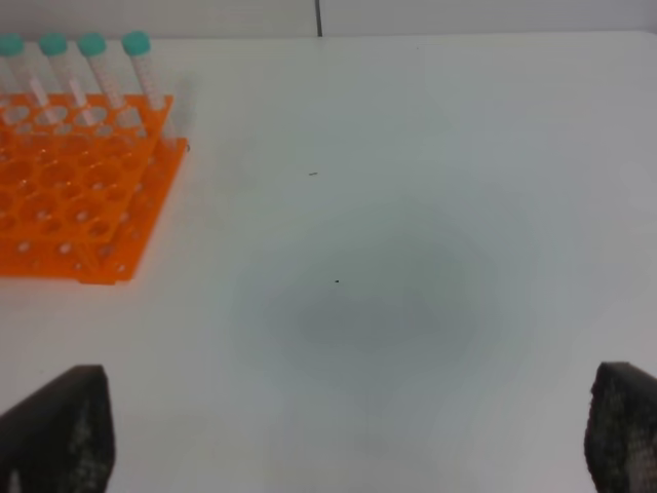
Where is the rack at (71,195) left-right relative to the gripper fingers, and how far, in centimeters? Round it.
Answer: left 20 centimeters
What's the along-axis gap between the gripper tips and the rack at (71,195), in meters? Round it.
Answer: 0.37 meters
